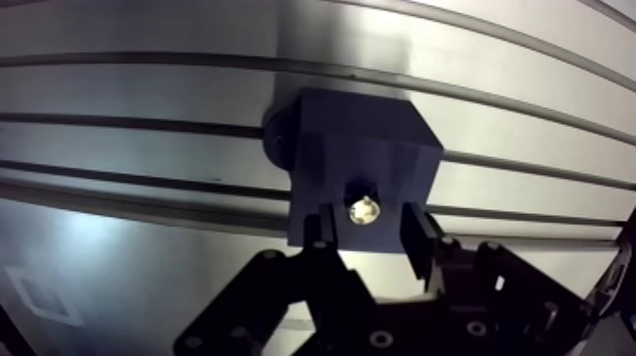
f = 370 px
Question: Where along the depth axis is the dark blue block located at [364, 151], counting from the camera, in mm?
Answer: 177 mm

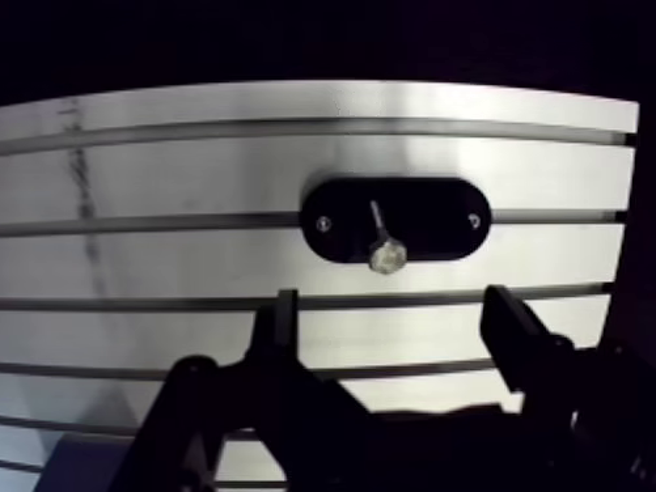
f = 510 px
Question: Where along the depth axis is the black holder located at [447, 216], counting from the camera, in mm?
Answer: 263 mm

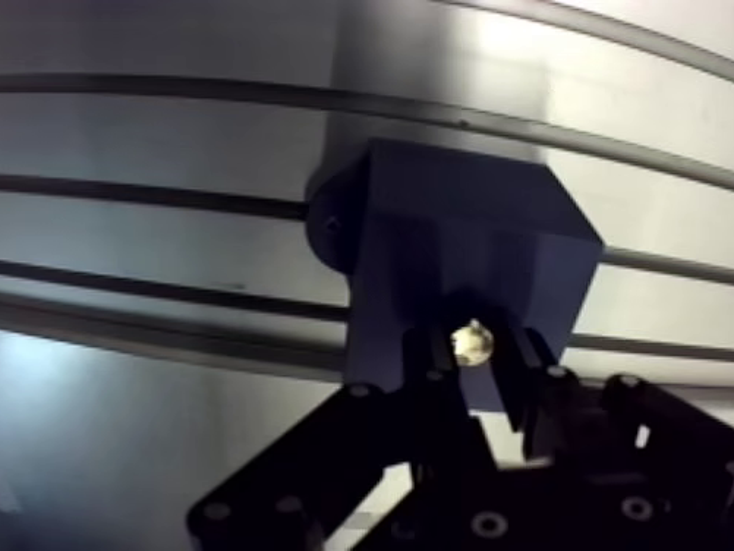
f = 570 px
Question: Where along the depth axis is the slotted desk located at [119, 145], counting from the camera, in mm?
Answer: 221 mm

